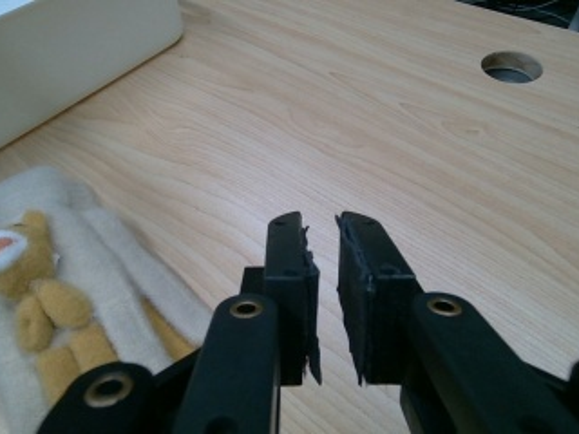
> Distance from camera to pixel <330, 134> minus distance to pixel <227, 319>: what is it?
9.5 inches
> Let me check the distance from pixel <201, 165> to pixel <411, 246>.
6.4 inches
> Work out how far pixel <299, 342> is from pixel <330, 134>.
9.8 inches
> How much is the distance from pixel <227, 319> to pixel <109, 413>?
0.9 inches
